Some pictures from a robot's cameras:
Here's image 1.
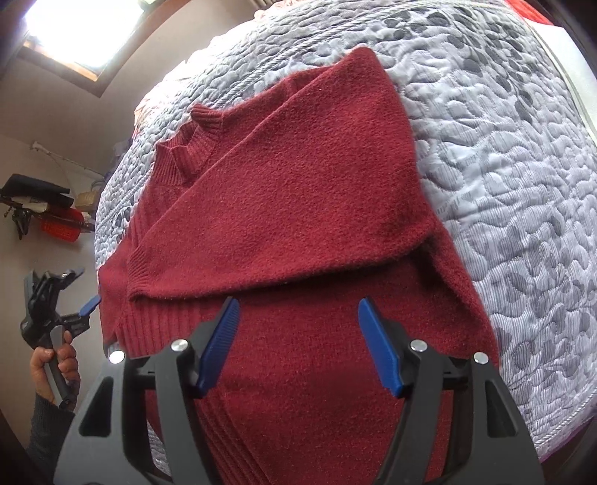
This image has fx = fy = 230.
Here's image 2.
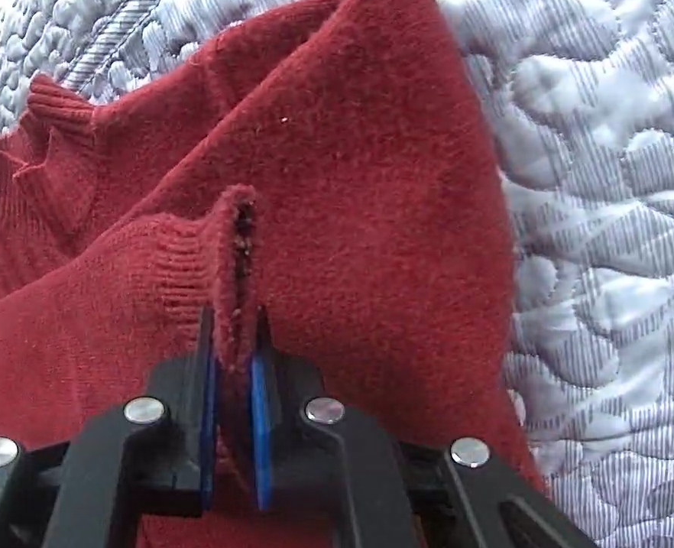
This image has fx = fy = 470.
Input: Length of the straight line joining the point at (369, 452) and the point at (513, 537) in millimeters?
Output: Best guess: 31 mm.
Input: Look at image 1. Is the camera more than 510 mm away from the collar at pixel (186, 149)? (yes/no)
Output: no
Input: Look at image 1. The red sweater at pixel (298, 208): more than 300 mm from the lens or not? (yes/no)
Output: no
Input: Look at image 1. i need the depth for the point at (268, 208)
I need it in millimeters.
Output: I'd estimate 180 mm.
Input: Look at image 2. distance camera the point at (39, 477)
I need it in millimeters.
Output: Roughly 65 mm.
